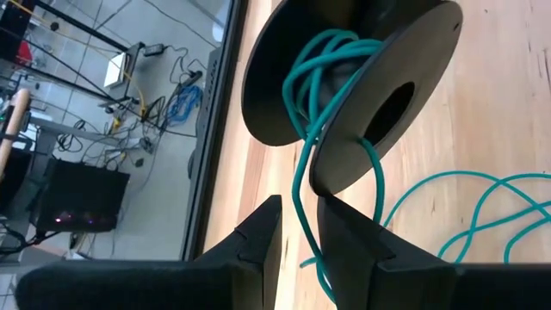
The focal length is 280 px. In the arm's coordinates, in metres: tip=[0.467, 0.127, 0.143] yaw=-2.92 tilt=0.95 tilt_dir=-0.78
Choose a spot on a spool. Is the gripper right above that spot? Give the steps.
Spool: at (416, 26)
Where the gripper would land: (403, 240)
Offset right in the image ≈ 0.055 m
Offset up in the image ≈ 0.035 m
Image right, in the arm's axes = (cos(yaw), sin(yaw)) = (cos(-2.92), sin(-2.92)) = (-0.976, -0.220)
Image up, in the arm's axes = (-sin(yaw), cos(yaw)) = (0.220, -0.976)
Move = offset right × image right + offset up × image up = 0.055 × (-0.976, -0.220) + 0.035 × (0.220, -0.976) = (-0.046, -0.046) m
Goal = tip + move = (0.467, 0.127) + (-0.046, -0.046) = (0.421, 0.081) m
Length of the move = √((-0.046)² + (-0.046)²) = 0.065 m
Lined up (within 0.02 m)? 0.065 ≥ 0.02, so no
